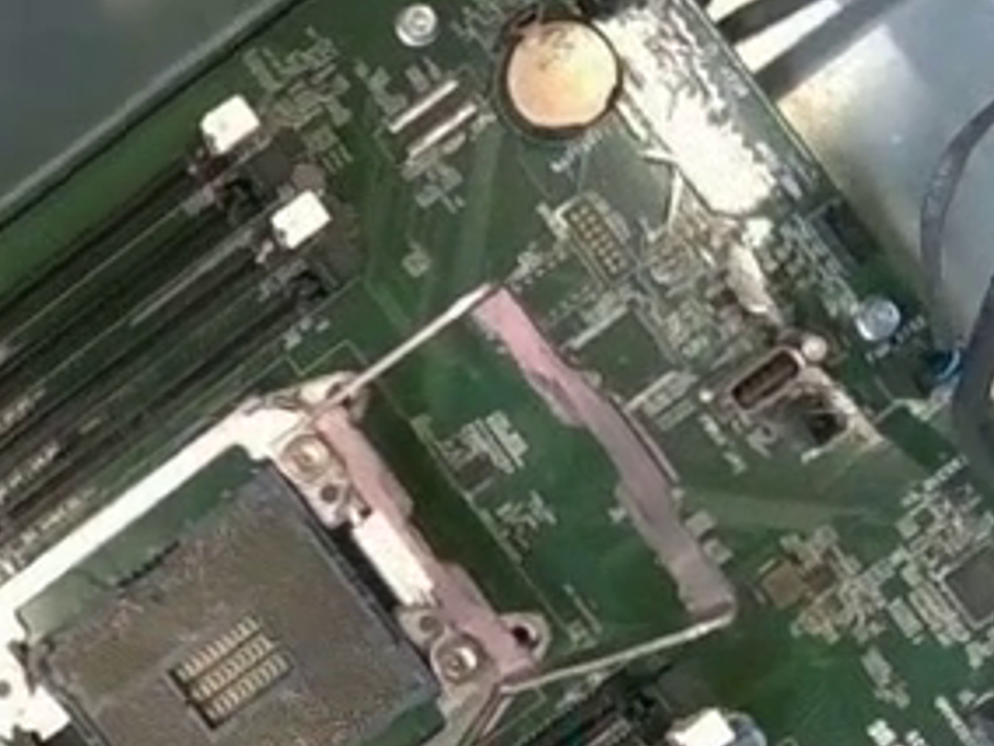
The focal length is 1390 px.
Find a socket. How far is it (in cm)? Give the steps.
Position in the image: (225, 660)
Edge pixels: (102, 736), (358, 565)
Size in pixels = √((358 - 102)² + (736 - 565)²) = 308 px
Physical size ≈ 5.7 cm
Depth = focal length × physical size / size in pixels = 1390 × 5.7 / 308 = 25.7 cm
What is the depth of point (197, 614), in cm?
25.8
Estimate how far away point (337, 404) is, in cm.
24.7
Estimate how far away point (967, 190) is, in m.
0.271
